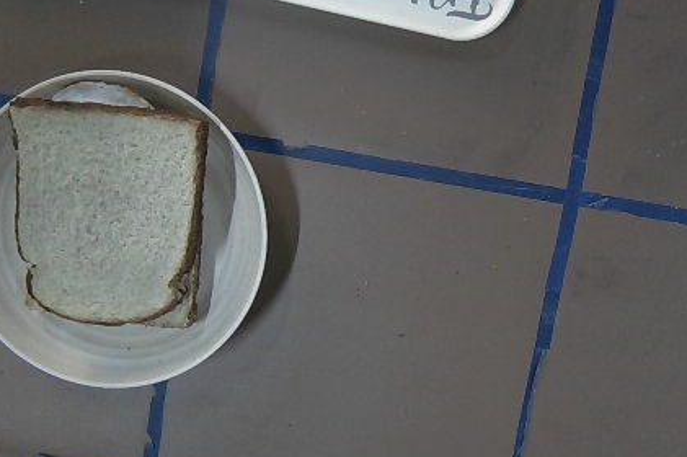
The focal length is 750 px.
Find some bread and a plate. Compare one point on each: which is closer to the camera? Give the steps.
Bread: at (108, 175), depth ≈ 45.4 cm
Plate: at (111, 356), depth ≈ 50.0 cm
Depths: 45.4 < 50.0
Closer to the camera: bread
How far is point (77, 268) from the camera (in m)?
0.465
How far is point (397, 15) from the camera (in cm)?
48.0
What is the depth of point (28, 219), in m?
0.456
